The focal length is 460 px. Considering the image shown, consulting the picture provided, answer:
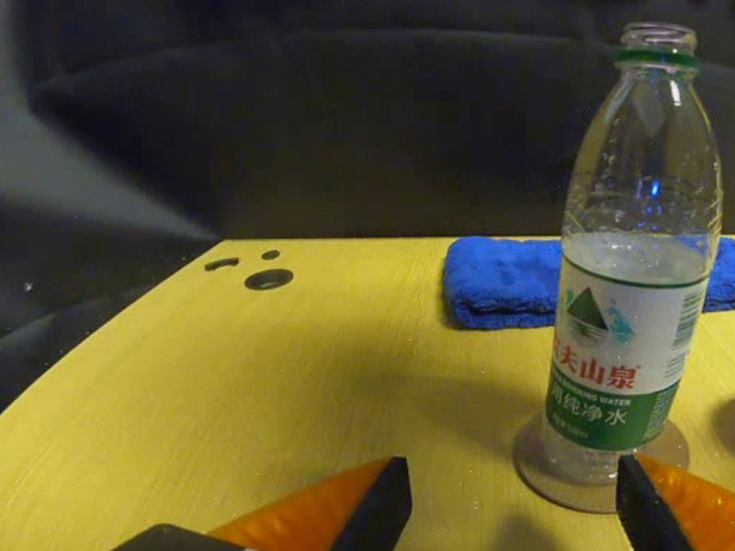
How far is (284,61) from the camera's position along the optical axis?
0.449 metres

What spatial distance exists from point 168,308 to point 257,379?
18.9 centimetres

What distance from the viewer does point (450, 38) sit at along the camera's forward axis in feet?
1.309

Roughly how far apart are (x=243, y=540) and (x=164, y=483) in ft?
0.571

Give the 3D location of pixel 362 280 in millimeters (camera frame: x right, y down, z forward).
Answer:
(-6, 6, 472)

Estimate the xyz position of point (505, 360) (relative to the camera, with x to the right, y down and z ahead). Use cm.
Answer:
(9.9, 7.3, 31.7)

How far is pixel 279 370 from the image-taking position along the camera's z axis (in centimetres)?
33.8

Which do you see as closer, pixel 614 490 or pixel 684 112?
pixel 684 112

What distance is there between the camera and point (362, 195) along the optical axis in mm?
532

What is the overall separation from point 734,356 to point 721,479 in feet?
0.469

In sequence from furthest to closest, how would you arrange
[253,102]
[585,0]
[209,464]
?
[253,102]
[585,0]
[209,464]

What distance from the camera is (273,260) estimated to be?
0.547m

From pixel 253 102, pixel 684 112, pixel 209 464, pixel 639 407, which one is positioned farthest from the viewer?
pixel 253 102

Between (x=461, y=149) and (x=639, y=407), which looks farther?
(x=461, y=149)

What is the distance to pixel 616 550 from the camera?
15.1 cm

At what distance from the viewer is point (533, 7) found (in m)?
0.359

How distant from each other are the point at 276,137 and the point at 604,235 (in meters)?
0.448

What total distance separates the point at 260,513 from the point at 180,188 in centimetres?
54.6

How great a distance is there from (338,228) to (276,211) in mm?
86

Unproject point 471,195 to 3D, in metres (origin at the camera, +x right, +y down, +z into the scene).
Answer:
(0.117, -0.104, 0.500)

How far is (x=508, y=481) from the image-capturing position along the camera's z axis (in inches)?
8.35

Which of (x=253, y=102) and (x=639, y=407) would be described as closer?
(x=639, y=407)

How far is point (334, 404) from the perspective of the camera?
294 mm
